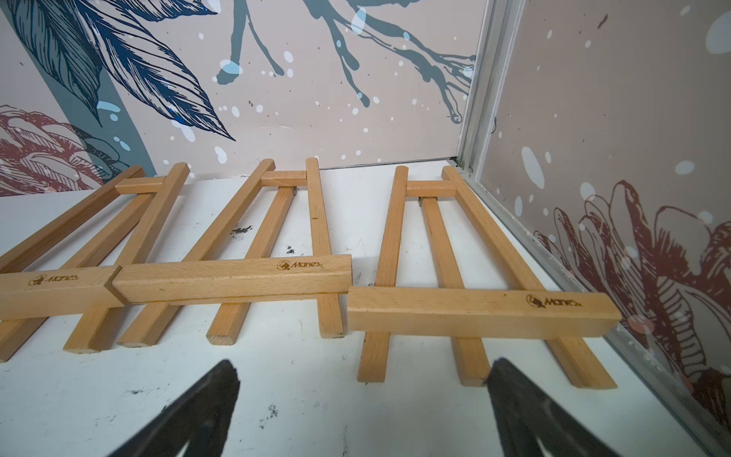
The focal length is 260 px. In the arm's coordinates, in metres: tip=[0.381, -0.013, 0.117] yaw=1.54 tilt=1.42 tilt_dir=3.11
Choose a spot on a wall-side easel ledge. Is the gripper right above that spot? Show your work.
Wall-side easel ledge: pixel (482, 313)
Spot straight below the gripper: below the picture
Gap right in the picture: about 0.081 m
Gap up in the picture: about 0.066 m
Picture right, in the arm's axes = (cos(yaw), sin(yaw)) = (cos(1.54), sin(1.54)) = (0.031, 1.000)
Picture up, in the arm's axes = (-sin(yaw), cos(yaw)) = (-1.000, 0.031)
Move = gap right * picture right + gap up * picture up = 0.081 * (0.031, 1.000) + 0.066 * (-1.000, 0.031) = (-0.063, 0.083) m
Target = tip + move = (0.381, -0.013) + (-0.063, 0.083) = (0.318, 0.070) m
Length of the move = sqrt((-0.063)^2 + 0.083^2) = 0.104 m
Lined up (within 0.02 m)? 0.104 >= 0.02, so no
